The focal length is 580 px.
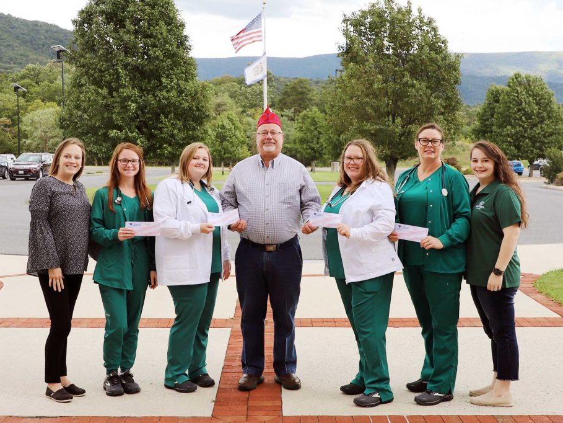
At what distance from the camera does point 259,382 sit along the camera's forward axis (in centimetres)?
449

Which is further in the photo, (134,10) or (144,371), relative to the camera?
(134,10)

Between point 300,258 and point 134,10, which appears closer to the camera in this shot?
point 300,258

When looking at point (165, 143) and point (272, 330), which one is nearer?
point (272, 330)

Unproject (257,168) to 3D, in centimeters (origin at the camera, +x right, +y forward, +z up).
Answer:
(-19, 458, 34)

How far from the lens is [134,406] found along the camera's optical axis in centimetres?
401

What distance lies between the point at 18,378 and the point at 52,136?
73.7m

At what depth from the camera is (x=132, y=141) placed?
24.3 m

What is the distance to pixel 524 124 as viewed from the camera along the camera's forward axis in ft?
163

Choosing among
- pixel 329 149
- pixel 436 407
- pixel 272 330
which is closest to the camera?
pixel 436 407

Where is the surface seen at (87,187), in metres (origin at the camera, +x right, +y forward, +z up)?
(-10.50, 31.11, 1.32)

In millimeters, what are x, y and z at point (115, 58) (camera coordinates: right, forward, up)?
(-7015, 24353, 6451)

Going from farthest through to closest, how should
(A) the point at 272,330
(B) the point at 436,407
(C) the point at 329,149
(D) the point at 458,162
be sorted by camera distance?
1. (D) the point at 458,162
2. (C) the point at 329,149
3. (A) the point at 272,330
4. (B) the point at 436,407

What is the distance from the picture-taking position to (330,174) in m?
48.9

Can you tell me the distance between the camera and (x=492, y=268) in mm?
4014

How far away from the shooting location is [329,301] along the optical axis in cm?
690

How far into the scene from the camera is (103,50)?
80.1 ft

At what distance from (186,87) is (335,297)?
1930cm

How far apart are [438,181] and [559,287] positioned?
14.2 feet

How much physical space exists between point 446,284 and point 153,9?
23.7 meters

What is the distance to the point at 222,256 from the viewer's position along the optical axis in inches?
183

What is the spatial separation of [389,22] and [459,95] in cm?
495

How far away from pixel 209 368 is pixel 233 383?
41cm
